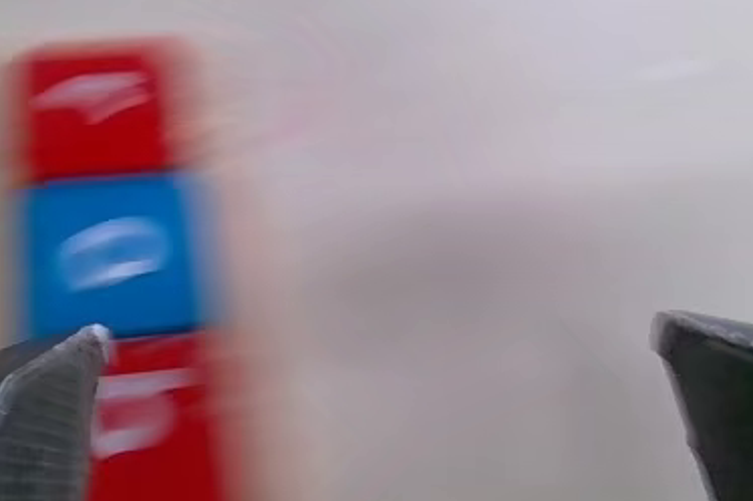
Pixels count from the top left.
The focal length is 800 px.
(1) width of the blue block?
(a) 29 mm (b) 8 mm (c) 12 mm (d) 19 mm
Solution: (a)
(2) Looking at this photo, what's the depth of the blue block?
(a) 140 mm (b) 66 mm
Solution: (a)
